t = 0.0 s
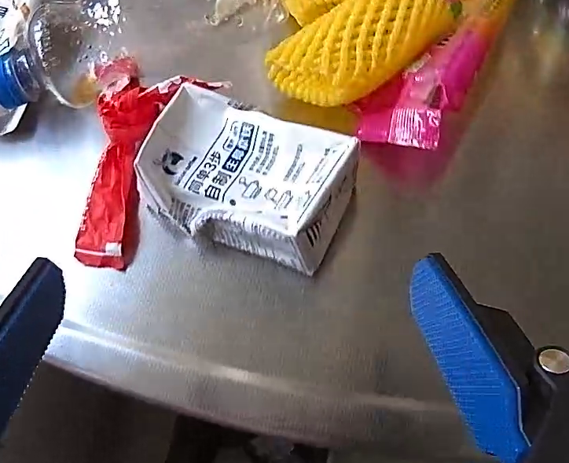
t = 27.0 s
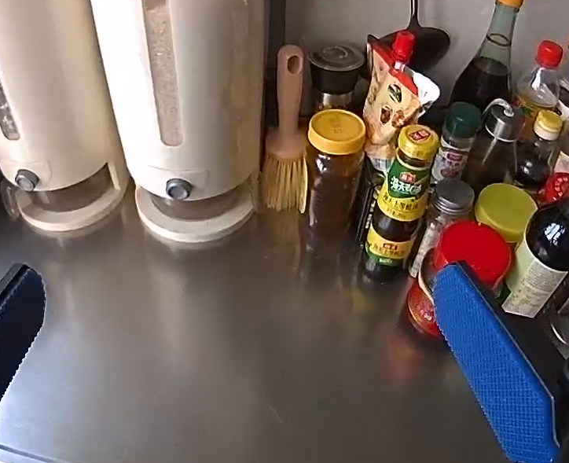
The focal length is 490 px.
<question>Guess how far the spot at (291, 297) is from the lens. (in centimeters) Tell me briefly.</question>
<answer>The z-distance from the camera to the spot at (291, 297) is 51.8 cm.</answer>
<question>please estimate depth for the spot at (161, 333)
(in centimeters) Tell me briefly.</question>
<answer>From the lens, the spot at (161, 333) is about 48.0 cm away.</answer>
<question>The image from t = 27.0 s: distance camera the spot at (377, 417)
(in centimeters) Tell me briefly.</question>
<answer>Seen from the camera, the spot at (377, 417) lies at a depth of 43.2 cm.</answer>
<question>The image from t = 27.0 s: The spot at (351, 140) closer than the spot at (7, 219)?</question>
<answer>yep</answer>
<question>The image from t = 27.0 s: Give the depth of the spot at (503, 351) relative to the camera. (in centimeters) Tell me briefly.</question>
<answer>The spot at (503, 351) sits 8.4 cm from the camera.</answer>
